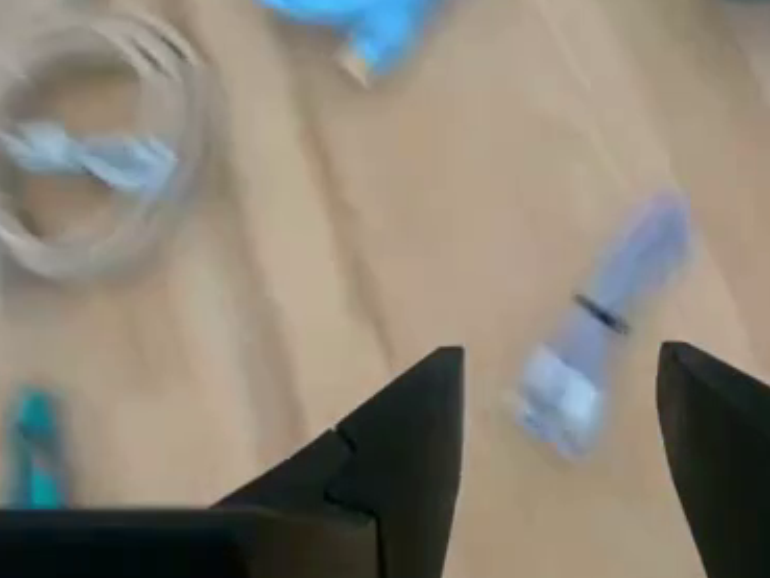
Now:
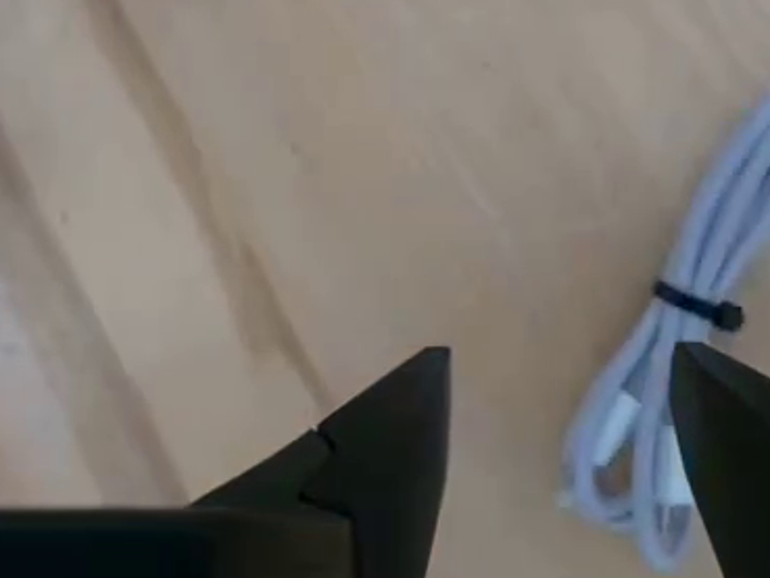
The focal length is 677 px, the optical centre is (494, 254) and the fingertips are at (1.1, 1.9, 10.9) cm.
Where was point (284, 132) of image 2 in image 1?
[397, 200]
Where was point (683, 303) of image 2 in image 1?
[590, 307]
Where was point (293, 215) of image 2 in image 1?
[393, 245]
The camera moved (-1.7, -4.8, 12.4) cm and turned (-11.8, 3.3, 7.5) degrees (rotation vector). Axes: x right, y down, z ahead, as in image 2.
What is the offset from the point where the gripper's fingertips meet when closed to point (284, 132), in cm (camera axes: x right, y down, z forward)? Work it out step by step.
Match in image 1: (397, 200)
Lens distortion: small
Without the rotation = (397, 200) rotated by (11.8, -3.3, -7.5) degrees = (336, 71)
Parallax in y = 71 - 132 = -61 px
Pixels from centre = 71 - 254 = -183 px
Depth = (focal length * move down - pixels from centre * move ahead) / parallax = (677 * (-4.8) - (-183) * 12.4) / (-61) = (-3249.6 - (-2269.2)) / (-61) = -980.4 / (-61) = 16.1 cm
Right of the camera = (x - centre x) * depth / focal length = (284 - 494) * 16.1 / 677 = -5.0 cm
Down from the camera = (y - centre y) * depth / focal length = (132 - 254) * 16.1 / 677 = -2.9 cm
Offset = (right, down, depth) - fingertips = (-5.0, -2.9, 16.1) - (1.1, 1.9, 10.9) = (-6.1, -4.8, 5.2) cm
If I closed now, would that point be between the fingertips? no
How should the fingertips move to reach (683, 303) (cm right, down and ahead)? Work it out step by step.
Match in image 1: (590, 307)
Lens distortion: small
Without the rotation = (590, 307) rotated by (11.8, -3.3, -7.5) degrees = (548, 157)
Parallax in y = 157 - 303 = -146 px
Pixels from centre = 157 - 254 = -97 px
Depth = (focal length * move down - pixels from centre * move ahead) / parallax = (677 * (-4.8) - (-97) * 12.4) / (-146) = (-3249.6 - (-1202.8)) / (-146) = -2046.8 / (-146) = 14.0 cm
Right of the camera = (x - centre x) * depth / focal length = (683 - 494) * 14.0 / 677 = 3.9 cm
Down from the camera = (y - centre y) * depth / focal length = (303 - 254) * 14.0 / 677 = 1.0 cm
Offset = (right, down, depth) - fingertips = (3.9, 1.0, 14.0) - (1.1, 1.9, 10.9) = (2.8, -0.9, 3.1) cm
If I closed now, would that point be between the fingertips? no
